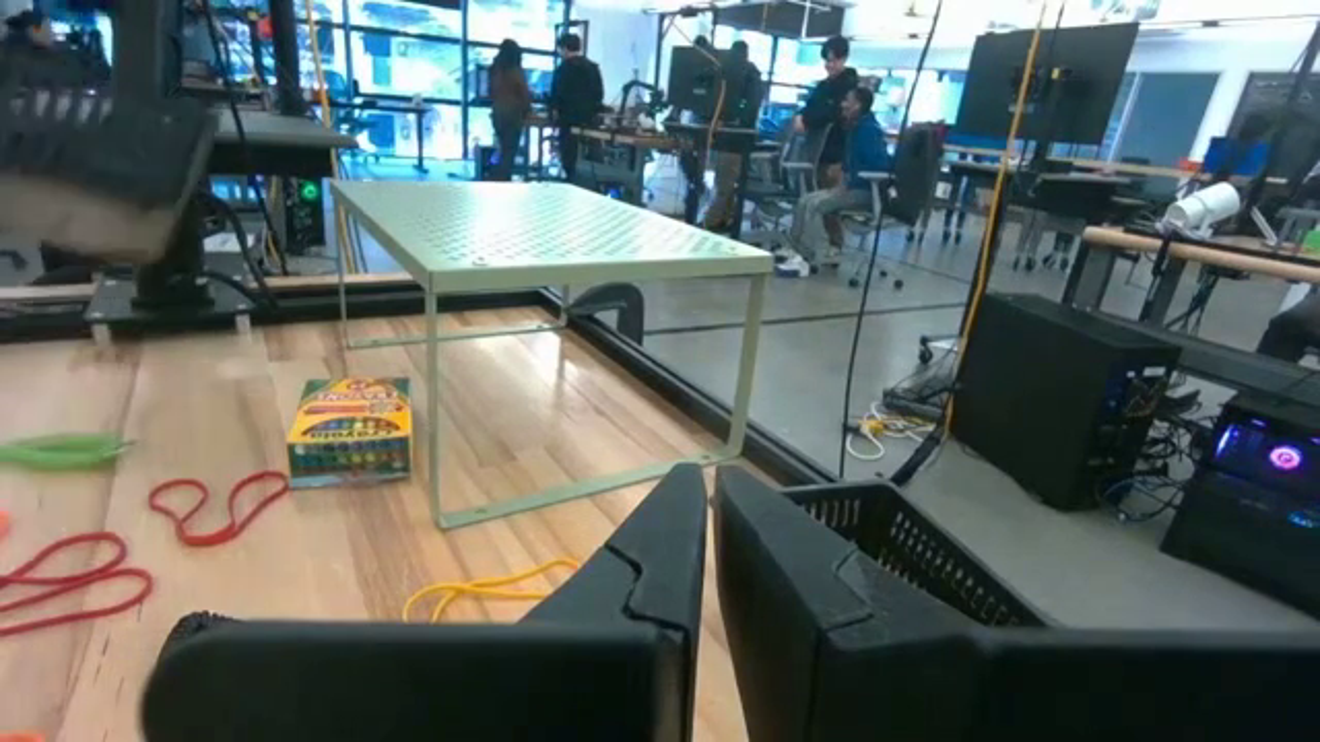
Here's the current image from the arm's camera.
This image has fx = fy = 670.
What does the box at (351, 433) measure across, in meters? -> Approximately 0.07 m.
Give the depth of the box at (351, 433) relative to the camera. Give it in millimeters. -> Somewhere near 428 mm.
